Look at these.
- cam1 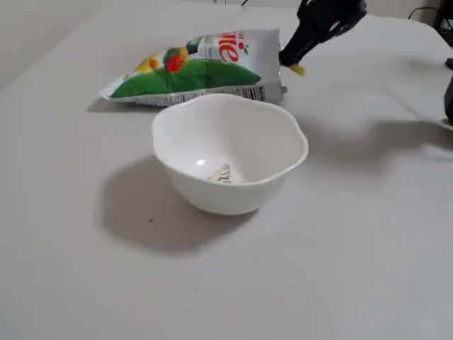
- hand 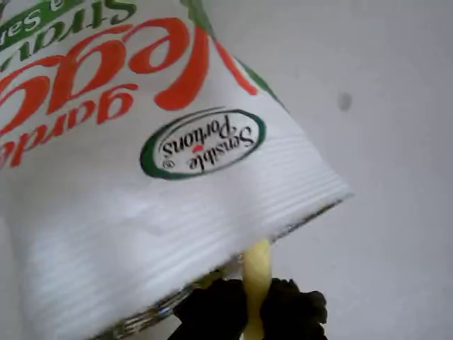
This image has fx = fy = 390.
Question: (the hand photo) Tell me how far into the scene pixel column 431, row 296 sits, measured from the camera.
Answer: ~0.143 metres.

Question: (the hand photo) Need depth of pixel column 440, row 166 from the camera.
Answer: ~0.148 metres.

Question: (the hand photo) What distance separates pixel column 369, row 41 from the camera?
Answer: ~0.160 metres.

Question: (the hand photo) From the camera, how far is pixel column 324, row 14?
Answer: ~0.166 metres.

